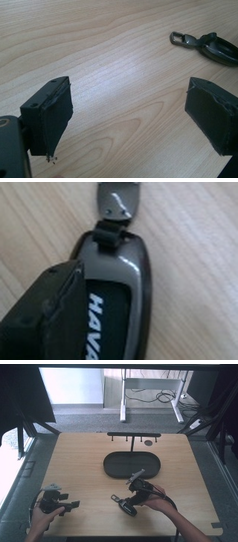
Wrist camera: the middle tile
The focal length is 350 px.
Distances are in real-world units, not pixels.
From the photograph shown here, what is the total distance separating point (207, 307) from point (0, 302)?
100 millimetres

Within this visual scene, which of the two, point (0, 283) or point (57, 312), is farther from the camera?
point (0, 283)

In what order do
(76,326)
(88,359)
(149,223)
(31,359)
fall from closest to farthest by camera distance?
1. (31,359)
2. (76,326)
3. (88,359)
4. (149,223)

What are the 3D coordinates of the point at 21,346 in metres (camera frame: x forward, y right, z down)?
(0.070, -0.018, 0.014)

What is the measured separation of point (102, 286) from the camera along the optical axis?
155 millimetres

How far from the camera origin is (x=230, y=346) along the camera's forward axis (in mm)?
162

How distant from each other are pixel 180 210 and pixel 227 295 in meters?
0.049

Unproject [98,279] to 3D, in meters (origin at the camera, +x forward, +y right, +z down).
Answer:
(0.156, -0.009, 0.004)

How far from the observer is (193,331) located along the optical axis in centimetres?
16.5

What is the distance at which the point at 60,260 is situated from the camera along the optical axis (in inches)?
6.98

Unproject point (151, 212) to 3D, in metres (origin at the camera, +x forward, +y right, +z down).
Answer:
(0.176, 0.017, -0.030)

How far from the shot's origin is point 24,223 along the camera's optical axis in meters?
0.182

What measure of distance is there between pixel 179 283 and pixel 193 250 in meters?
0.018

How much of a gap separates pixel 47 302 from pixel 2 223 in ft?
0.387

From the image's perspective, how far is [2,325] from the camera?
71 millimetres

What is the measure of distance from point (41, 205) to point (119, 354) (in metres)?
0.085

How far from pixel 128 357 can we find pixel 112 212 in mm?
68

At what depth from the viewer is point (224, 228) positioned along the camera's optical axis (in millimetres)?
171

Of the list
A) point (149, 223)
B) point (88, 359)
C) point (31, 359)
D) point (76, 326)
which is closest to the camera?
point (31, 359)

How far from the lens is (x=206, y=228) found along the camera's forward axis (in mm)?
172

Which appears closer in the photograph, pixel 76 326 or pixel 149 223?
pixel 76 326

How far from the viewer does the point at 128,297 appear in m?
0.153
